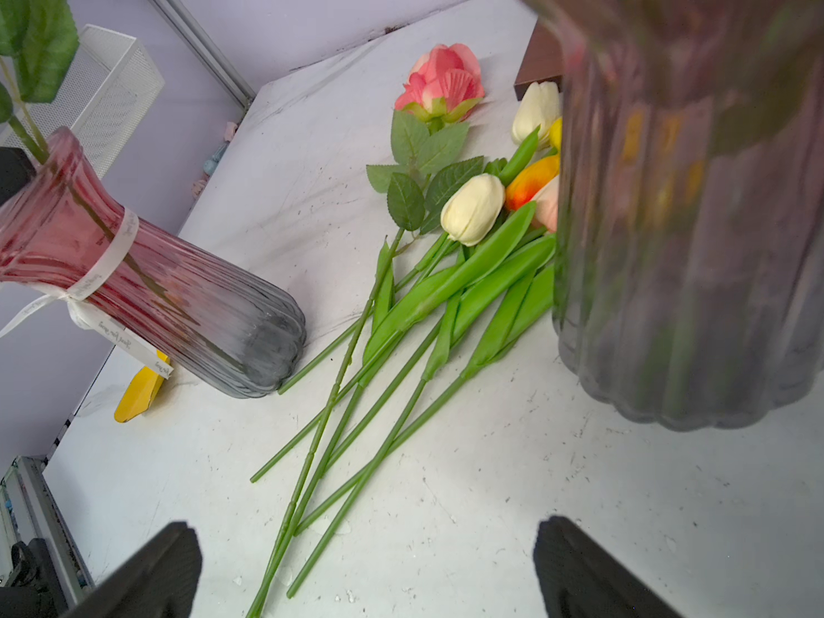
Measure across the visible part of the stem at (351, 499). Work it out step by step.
Physical size ≈ 16.7 cm
Edge pixels: (289, 598), (426, 380)
Size in pixels = √((426 − 289)² + (598 − 380)²) = 257 px
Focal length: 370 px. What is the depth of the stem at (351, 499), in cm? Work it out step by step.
Depth = focal length × physical size / size in pixels = 370 × 16.7 / 257 = 24.0 cm
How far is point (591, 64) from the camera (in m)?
0.079
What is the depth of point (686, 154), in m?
0.079
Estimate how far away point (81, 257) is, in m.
0.219
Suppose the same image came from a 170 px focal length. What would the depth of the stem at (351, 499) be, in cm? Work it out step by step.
Depth = focal length × physical size / size in pixels = 170 × 16.7 / 257 = 11.0 cm
